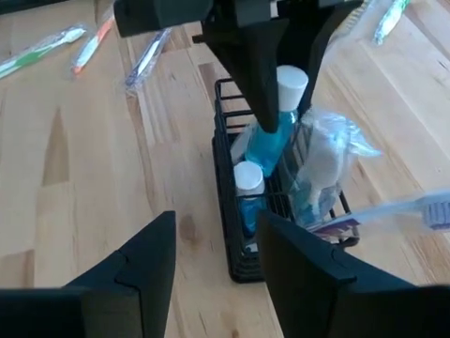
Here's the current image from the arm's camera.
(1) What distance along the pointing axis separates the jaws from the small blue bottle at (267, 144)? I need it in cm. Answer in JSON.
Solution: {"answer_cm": 11.1}
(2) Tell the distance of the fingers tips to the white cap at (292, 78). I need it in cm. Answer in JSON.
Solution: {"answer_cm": 11.9}
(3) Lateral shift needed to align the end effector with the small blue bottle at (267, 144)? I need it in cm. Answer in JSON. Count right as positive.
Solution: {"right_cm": 4.3}
